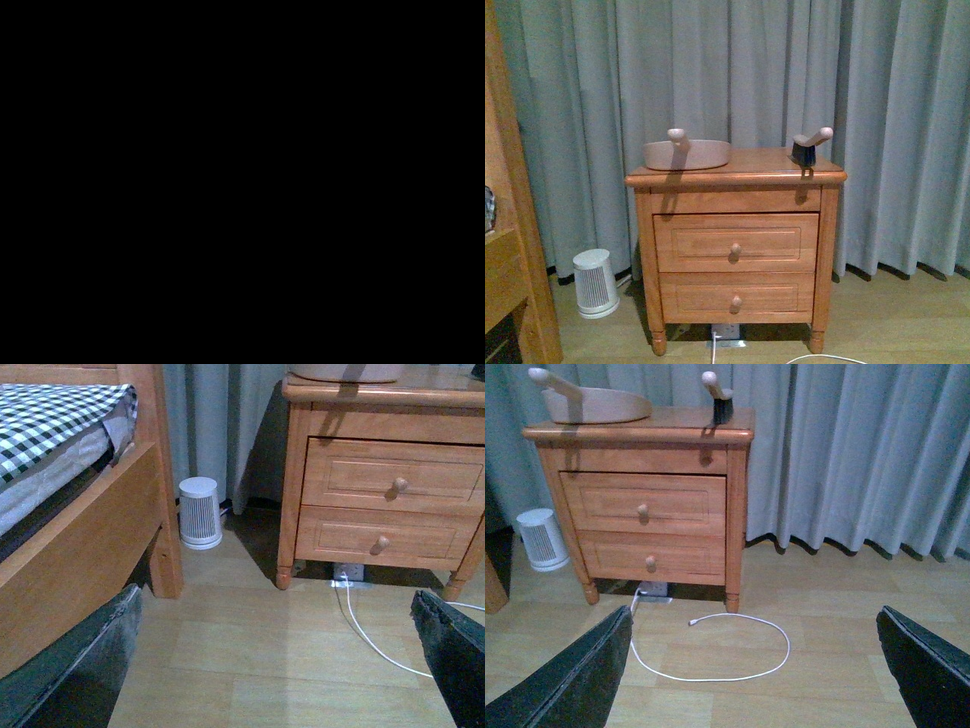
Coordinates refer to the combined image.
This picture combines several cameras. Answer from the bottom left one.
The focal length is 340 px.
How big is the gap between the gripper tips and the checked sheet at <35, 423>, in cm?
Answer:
37 cm
